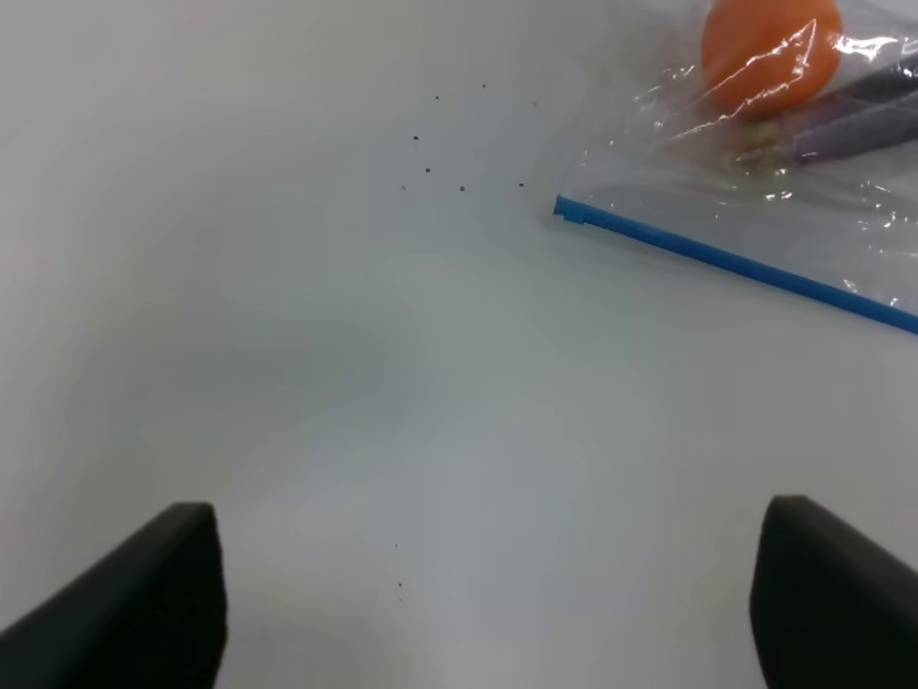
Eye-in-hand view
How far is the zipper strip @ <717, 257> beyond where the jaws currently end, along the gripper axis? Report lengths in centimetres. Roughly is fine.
36
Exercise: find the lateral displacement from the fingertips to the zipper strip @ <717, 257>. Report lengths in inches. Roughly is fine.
right: 5
